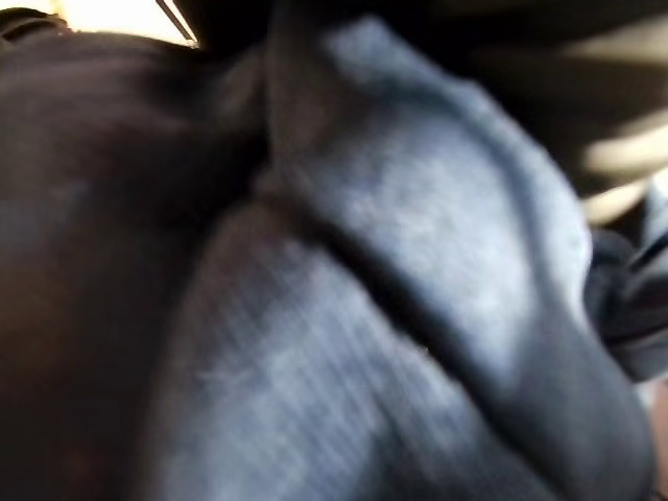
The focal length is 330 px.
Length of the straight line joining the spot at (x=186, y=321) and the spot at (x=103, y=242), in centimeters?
2.2 cm
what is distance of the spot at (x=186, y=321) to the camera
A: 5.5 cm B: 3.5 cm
A
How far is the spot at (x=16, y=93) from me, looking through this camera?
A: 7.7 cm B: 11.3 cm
A
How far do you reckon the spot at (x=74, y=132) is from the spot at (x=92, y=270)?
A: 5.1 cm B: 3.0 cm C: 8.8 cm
B
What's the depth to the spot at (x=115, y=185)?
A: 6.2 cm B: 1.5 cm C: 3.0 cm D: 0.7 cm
A
